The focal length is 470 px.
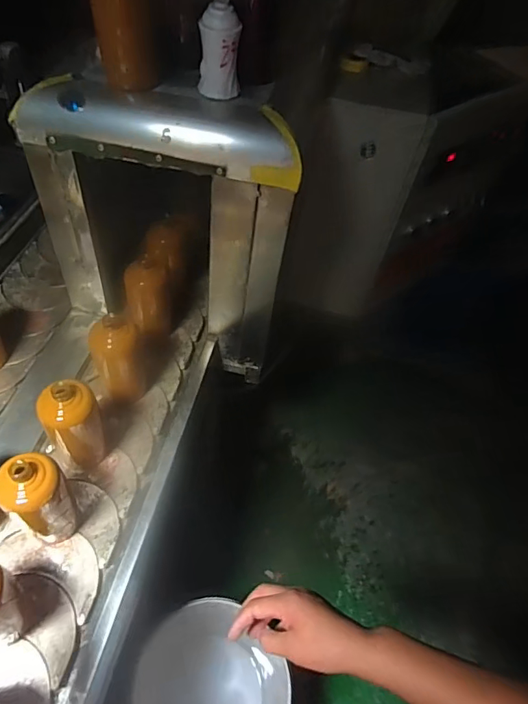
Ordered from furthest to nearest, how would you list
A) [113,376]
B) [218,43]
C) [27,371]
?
[27,371] > [113,376] > [218,43]

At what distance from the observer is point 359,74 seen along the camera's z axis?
0.91 metres

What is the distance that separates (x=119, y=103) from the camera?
68.2 cm

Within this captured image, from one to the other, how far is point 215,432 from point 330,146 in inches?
39.17

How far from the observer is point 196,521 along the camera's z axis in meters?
1.54

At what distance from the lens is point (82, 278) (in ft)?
2.95

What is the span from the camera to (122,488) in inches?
29.59

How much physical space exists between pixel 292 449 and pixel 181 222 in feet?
2.86

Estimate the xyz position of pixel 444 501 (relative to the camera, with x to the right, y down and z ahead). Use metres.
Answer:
(0.622, 0.520, 1.628)

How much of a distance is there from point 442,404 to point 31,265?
1.40 m

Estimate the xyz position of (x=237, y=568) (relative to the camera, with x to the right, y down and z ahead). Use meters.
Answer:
(-0.088, 0.715, 1.511)

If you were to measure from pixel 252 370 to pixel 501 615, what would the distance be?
1.28 m

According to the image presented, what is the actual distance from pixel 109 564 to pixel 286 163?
0.63 m

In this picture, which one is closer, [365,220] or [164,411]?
[164,411]

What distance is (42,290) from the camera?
3.361 ft

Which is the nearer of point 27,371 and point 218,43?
point 218,43

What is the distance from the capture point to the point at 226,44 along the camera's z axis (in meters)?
0.62

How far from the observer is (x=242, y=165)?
65.9 centimetres

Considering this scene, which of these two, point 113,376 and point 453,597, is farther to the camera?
point 453,597

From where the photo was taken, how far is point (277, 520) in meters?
1.54

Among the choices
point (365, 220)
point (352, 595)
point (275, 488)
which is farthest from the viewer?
point (275, 488)

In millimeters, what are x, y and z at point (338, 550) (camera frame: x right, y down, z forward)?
(232, 620, 1442)

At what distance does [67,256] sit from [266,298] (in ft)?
1.25
